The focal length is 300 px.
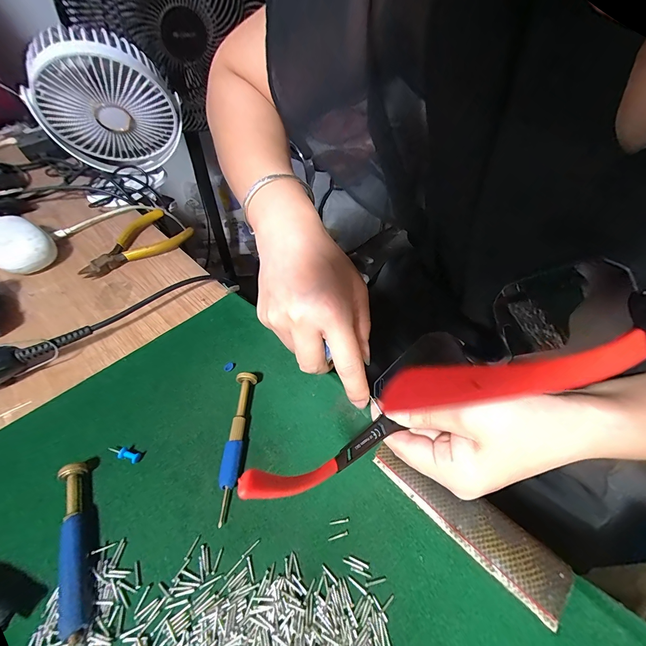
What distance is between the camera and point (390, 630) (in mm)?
156

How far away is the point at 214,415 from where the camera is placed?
228mm

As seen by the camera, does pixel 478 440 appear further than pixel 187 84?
No

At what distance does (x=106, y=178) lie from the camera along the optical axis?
42.8cm

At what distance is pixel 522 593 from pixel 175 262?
1.270ft

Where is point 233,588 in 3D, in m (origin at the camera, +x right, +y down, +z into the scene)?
(-0.049, 0.145, 0.165)

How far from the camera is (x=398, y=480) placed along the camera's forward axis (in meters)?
0.199

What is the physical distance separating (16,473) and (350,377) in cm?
22.9

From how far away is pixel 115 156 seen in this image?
1.454ft

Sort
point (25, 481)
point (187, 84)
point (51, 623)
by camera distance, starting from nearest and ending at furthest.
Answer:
point (51, 623), point (25, 481), point (187, 84)

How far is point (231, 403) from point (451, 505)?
0.541ft

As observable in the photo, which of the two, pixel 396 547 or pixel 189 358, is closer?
pixel 396 547

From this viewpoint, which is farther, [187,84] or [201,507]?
[187,84]

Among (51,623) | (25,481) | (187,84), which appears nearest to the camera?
(51,623)

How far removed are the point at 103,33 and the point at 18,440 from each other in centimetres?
41.6

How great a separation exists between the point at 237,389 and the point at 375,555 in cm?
14.4

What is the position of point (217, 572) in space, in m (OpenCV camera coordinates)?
(-0.059, 0.140, 0.170)

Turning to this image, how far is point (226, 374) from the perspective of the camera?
0.248 m

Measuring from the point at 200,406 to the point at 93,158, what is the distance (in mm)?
429

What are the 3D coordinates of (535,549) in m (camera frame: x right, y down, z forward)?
(0.124, 0.132, 0.176)

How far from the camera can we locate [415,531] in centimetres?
18.3

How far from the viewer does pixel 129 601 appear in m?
0.161

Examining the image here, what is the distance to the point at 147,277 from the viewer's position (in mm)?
322
